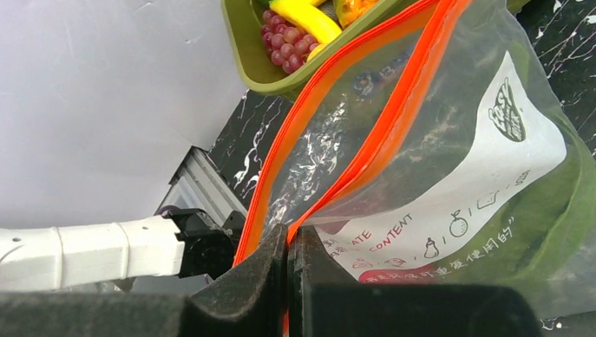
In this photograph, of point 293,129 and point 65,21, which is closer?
point 293,129

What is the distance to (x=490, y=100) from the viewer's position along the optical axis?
0.150m

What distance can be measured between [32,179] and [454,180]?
0.697 m

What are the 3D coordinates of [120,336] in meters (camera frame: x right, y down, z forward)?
(-0.015, 0.014, 0.031)

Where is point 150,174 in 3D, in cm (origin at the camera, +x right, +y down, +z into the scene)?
(-28.8, 1.3, 74.7)

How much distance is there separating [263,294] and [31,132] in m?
0.663

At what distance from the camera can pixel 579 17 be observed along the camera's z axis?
37.8 cm

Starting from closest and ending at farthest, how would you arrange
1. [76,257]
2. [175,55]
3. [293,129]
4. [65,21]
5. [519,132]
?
[519,132], [293,129], [76,257], [65,21], [175,55]

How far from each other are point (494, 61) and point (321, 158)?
0.277 feet

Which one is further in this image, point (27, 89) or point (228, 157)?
point (228, 157)

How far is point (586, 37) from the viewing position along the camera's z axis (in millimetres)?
369

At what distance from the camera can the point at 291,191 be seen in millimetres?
185

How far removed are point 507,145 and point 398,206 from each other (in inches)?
2.13

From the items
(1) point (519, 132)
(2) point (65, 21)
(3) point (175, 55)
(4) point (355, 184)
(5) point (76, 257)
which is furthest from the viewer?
(3) point (175, 55)

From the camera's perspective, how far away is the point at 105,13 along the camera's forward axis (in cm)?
57.2

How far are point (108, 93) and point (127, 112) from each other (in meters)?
0.043

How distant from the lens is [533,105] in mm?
164

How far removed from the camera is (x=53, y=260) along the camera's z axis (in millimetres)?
367

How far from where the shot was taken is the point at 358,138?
0.174 metres

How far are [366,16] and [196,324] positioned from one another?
1.120 feet

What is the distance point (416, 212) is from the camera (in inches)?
5.94

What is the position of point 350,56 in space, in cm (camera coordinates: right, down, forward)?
(2.5, -5.2, 17.8)

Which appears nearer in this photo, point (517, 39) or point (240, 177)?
point (517, 39)
